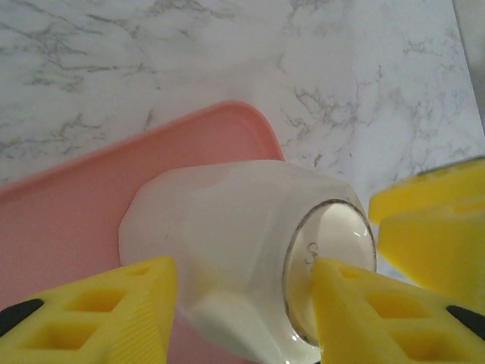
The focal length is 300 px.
Input: Give the along-axis distance from the fingertip plane to the pink tray at pixel [61, 215].
Output: 0.049 m
Input: Which way to the pink tray at pixel [61, 215] from the tool tip, left or right?
Output: Left
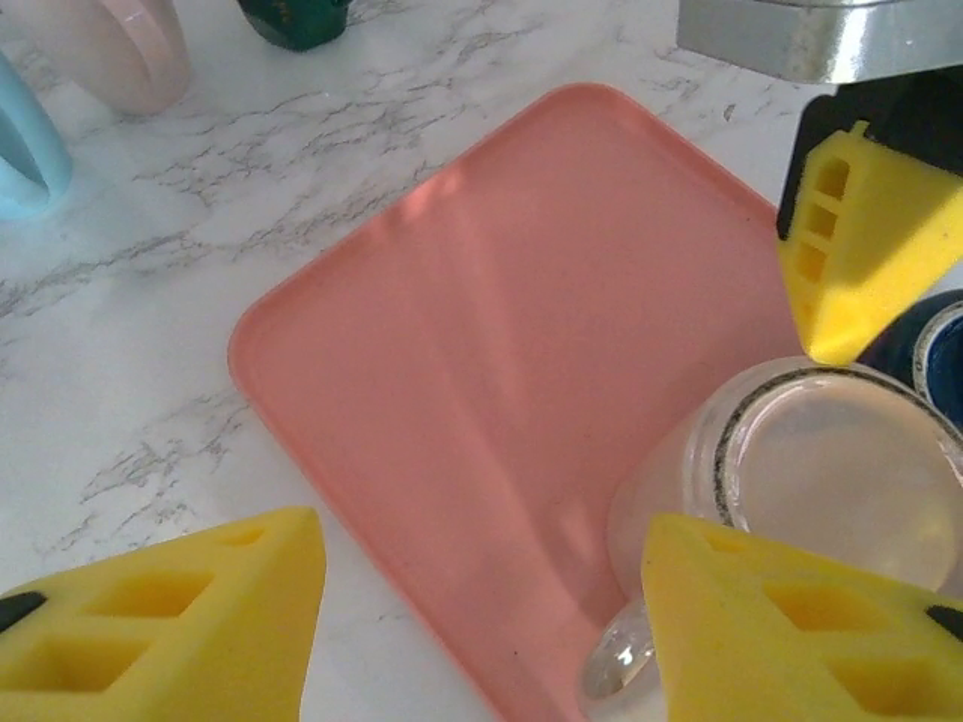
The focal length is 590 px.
Input: Give the along-axis distance from the fingertip plane to the smooth pink plastic tray at pixel [467, 372].
Output: 0.181 m
Input: Which way to the smooth pink plastic tray at pixel [467, 372] from the tool tip, left or right?
Output: Left
